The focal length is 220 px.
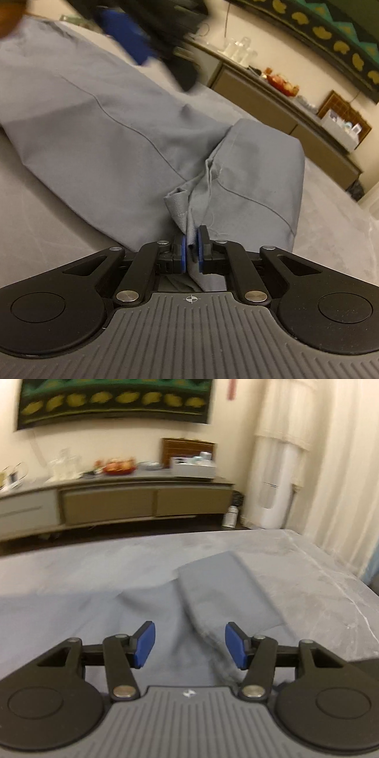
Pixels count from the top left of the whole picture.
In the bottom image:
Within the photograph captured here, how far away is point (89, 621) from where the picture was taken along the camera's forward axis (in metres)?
0.271

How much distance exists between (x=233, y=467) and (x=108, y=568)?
71.81 inches

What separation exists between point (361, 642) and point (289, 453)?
162.4 cm

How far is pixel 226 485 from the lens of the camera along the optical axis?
149.4 centimetres

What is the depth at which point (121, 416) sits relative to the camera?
1185 mm

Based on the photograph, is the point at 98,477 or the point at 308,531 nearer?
the point at 98,477

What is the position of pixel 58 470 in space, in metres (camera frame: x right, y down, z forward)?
(-0.832, -0.631, 1.101)

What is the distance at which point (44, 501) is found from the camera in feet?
3.506

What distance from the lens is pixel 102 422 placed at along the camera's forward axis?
3.988 feet

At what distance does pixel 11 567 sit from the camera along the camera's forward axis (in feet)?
1.103

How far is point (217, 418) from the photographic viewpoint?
151.0cm

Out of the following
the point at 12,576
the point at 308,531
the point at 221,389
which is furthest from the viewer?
the point at 308,531

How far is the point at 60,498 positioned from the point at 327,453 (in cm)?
195.0

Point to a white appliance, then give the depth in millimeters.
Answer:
(276, 484), 1591 millimeters

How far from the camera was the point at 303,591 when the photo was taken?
393 millimetres

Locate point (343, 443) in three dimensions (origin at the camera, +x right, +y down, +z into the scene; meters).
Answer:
(1.187, -0.989, 1.160)

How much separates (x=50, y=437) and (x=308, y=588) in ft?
5.653

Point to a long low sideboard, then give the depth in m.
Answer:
(118,504), 1.272 m

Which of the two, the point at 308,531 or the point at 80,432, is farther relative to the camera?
the point at 308,531

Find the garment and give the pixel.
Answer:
[43,618]
